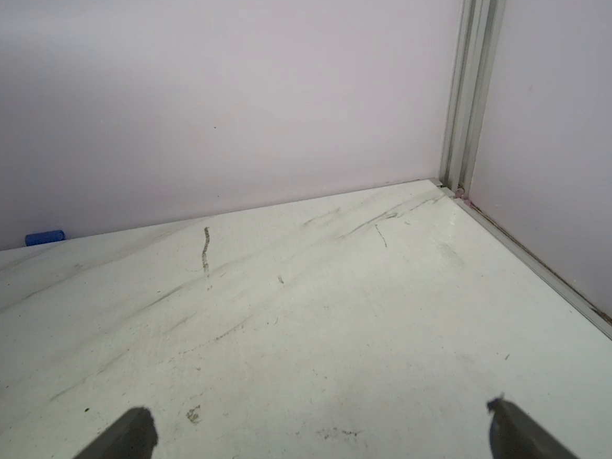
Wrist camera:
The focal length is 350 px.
- How far must I push the gripper forward so the fingertips line up with the small blue cylinder?
- 28.5 centimeters or so.
- Would the gripper have to move left or right to meet the small blue cylinder?
- Left!
